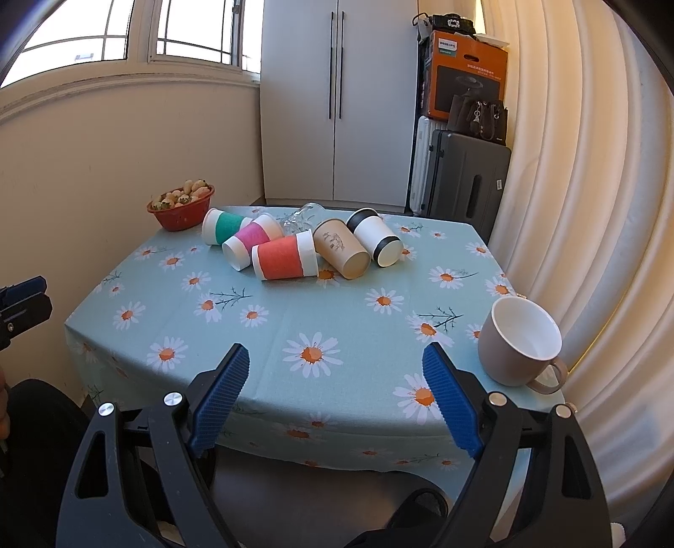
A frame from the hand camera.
[request] If the picture were mirrored top-to-bottom, would the beige mug at pixel <520, 339> then sit nearer the top edge than the brown cup at pixel <338, 246>? Return JSON.
[reply] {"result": "yes"}
[request] Which side of the brown cup at pixel <338, 246>, right or left in the camera view, faces away from the beige mug at pixel <520, 339>? Return JSON.
[reply] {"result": "left"}
[request] If a line-scan sensor read this frame column by column starting from the right edge, which would it capture first, the brown cup at pixel <338, 246> or the beige mug at pixel <520, 339>? Return JSON.
[reply] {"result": "the beige mug"}
